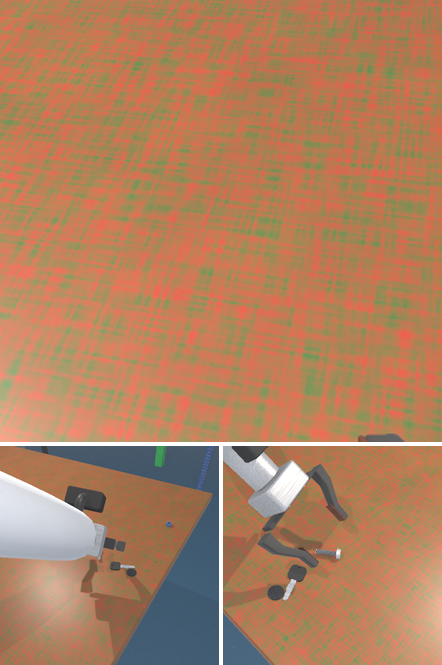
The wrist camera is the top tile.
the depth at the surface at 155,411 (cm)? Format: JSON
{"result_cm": 21.0}
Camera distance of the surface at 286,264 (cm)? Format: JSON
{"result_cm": 24.8}
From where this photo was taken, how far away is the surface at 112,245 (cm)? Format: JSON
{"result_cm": 25.9}
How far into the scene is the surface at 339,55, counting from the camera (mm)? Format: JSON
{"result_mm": 336}
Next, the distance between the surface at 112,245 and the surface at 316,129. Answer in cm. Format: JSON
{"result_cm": 10.1}
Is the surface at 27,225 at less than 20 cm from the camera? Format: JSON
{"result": false}
